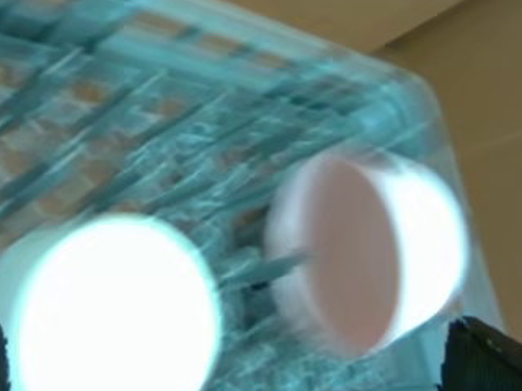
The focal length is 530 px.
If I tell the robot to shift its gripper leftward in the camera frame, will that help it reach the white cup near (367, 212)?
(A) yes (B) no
B
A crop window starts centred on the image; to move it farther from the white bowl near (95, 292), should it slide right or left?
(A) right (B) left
A
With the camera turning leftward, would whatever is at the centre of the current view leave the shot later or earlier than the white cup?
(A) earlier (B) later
B
